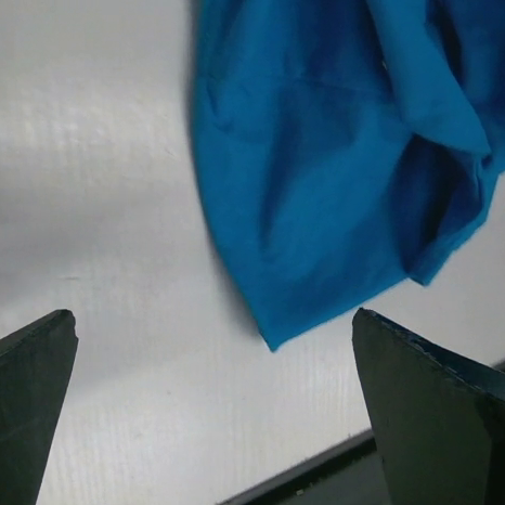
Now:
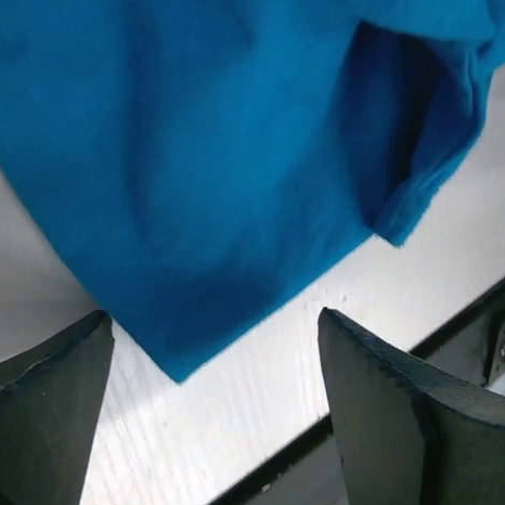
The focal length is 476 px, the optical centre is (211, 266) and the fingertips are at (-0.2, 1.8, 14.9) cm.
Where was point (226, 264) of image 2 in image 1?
[310, 276]
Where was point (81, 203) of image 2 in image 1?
[232, 216]
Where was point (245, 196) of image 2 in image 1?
[328, 234]
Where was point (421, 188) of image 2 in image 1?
[444, 244]
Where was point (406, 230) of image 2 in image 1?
[433, 272]
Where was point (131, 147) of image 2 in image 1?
[265, 189]
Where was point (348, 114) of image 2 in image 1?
[399, 192]
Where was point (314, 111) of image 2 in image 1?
[378, 186]
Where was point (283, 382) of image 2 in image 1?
[328, 392]
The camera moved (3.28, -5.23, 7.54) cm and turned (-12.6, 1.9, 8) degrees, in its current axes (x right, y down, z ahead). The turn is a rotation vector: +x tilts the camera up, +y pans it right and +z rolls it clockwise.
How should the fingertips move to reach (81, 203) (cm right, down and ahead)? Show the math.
In image 1: (232, 216)
Lens distortion: small
Corrected for the turn = (232, 216) rotated by (12.6, -1.9, -8) degrees = (202, 105)
Parallax in x = 202 - 81 = 121 px
Pixels from centre = 202 - 211 = -9 px
Depth = (focal length × move right - pixels from centre × move ahead) / parallax = (476 × 3.28 - (-9) × 7.54) / 121 = (1561.28 - (-67.86)) / 121 = 1629.14 / 121 = 13.5 cm
Right of the camera = (x - centre x) × depth / focal length = (81 - 211) × 13.5 / 476 = -3.7 cm
Down from the camera = (y - centre y) × depth / focal length = (203 - 266) × 13.5 / 476 = -1.8 cm
From the fingertips = (right, down, depth) - fingertips = (-3.7, -1.8, 13.5) - (-0.2, 1.8, 14.9) = (-3.5, -3.6, -1.4) cm
Is that point where the fingertips would close? no
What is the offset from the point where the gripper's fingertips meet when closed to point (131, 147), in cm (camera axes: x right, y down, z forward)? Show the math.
In image 1: (265, 189)
Lens distortion: small
Corrected for the turn = (265, 189) rotated by (12.6, -1.9, -8) degrees = (232, 70)
Parallax in x = 232 - 131 = 101 px
Pixels from centre = 232 - 211 = 21 px
Depth = (focal length × move right - pixels from centre × move ahead) / parallax = (476 × 3.28 - 21 × 7.54) / 101 = (1561.28 - 158.34) / 101 = 1402.94 / 101 = 13.9 cm
Right of the camera = (x - centre x) × depth / focal length = (131 - 211) × 13.9 / 476 = -2.3 cm
Down from the camera = (y - centre y) × depth / focal length = (147 - 266) × 13.9 / 476 = -3.5 cm
From the fingertips = (right, down, depth) - fingertips = (-2.3, -3.5, 13.9) - (-0.2, 1.8, 14.9) = (-2.1, -5.3, -1.0) cm
Is that point where the fingertips would close? no
